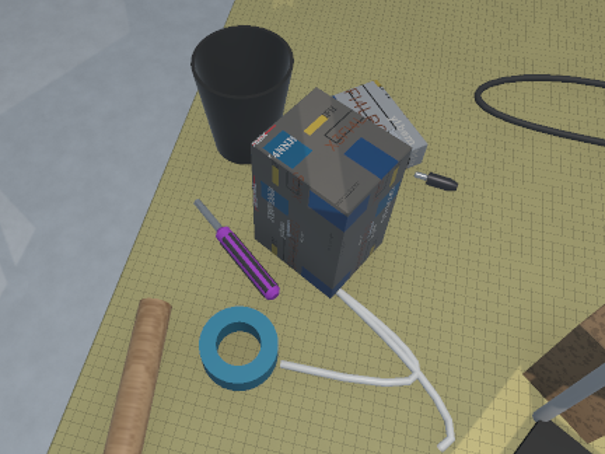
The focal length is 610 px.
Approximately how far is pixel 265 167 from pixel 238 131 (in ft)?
0.32

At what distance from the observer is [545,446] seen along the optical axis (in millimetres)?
417

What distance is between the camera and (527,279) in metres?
0.49

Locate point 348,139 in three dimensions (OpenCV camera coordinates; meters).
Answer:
(0.029, -0.056, 0.390)

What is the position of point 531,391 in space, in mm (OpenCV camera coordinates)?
(158, 114, 443)

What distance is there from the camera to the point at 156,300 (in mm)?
434

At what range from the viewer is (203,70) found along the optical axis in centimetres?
48.3

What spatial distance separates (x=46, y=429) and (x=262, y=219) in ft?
3.29

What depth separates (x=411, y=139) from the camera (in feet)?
1.70

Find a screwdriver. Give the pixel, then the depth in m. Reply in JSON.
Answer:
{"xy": [241, 255], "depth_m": 0.470}

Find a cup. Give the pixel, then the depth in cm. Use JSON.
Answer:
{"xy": [241, 73], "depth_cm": 51.5}

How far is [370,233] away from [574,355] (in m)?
0.15

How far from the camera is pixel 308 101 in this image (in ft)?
1.33

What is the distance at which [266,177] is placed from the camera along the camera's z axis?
40.3cm

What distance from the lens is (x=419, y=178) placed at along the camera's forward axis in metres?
0.53

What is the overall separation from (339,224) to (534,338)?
187 millimetres
